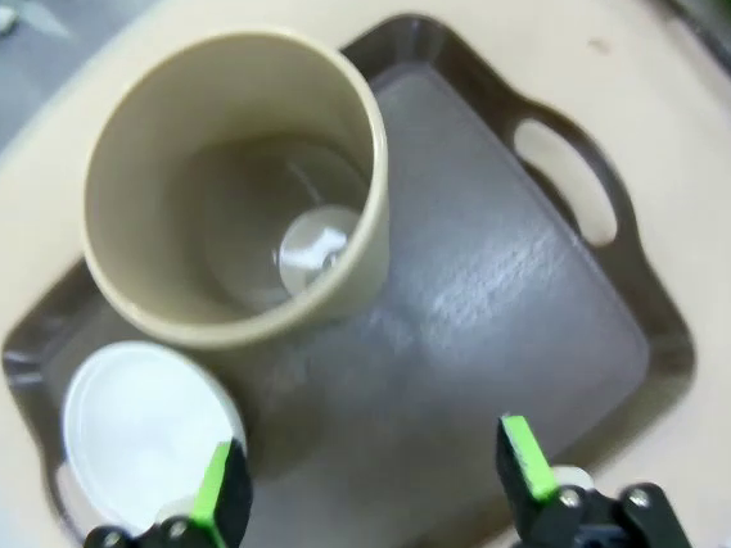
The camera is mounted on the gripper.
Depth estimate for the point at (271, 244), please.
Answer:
Around 9.9 inches
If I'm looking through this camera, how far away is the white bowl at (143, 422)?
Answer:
Around 9.1 inches
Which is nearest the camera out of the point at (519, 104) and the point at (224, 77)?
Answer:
The point at (224, 77)
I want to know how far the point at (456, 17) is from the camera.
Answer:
Around 11.1 inches
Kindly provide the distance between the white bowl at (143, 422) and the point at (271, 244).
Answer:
Around 4.9 inches
